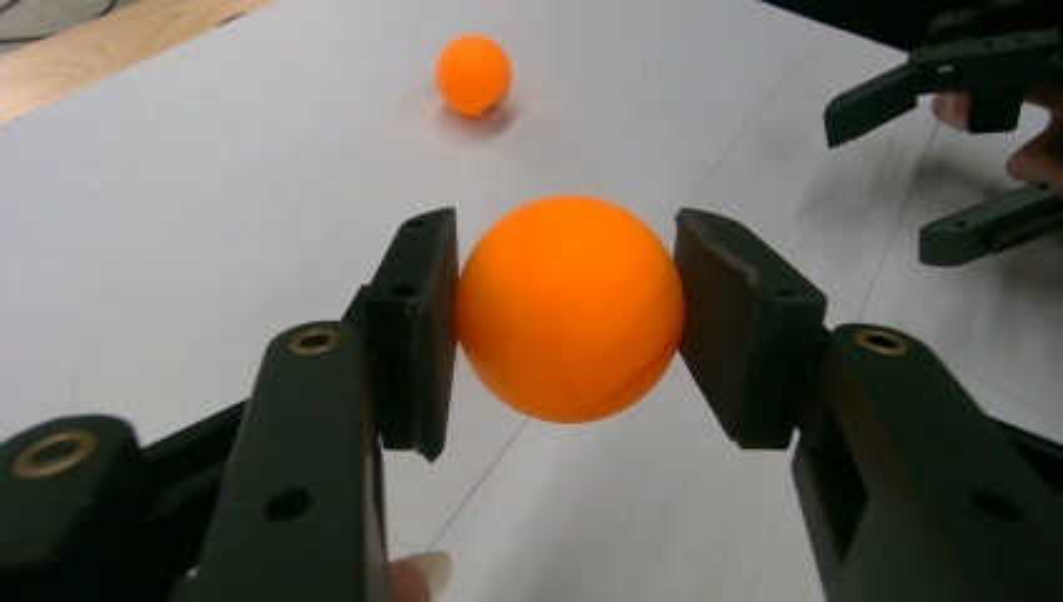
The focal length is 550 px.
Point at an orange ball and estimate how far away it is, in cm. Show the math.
Position in the image: (475, 76)
Edges: (473, 36), (473, 116)
Span in pixels = 116 - 36 = 80 px
Physical span ≈ 4.0 cm
Distance = focal length · physical span / span in pixels = 550 · 4.0 / 80 = 27.5 cm
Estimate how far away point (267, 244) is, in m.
0.239
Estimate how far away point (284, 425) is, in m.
0.061
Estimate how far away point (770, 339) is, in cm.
8.1
